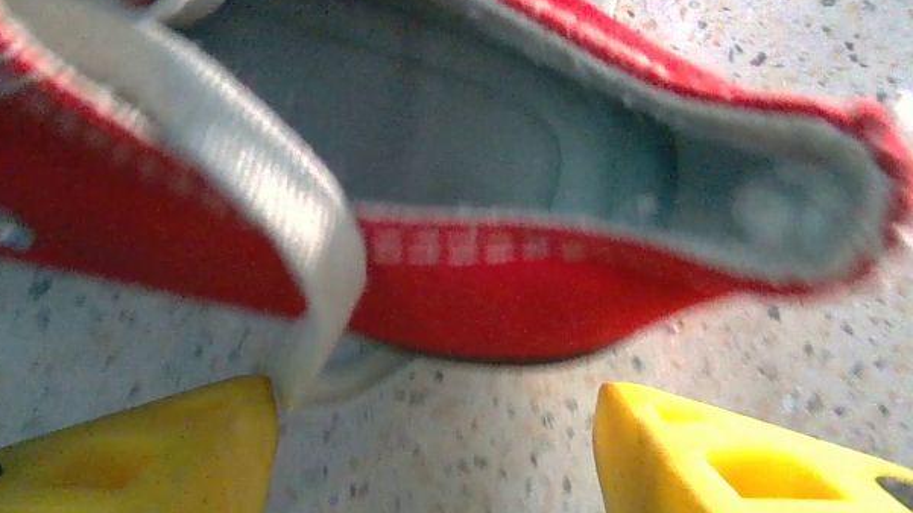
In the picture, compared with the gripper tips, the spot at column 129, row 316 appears higher.
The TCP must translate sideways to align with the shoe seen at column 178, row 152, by 26 millimeters left.
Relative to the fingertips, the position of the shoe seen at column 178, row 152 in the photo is higher.
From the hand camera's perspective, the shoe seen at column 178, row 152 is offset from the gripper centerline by 50 millimeters up.
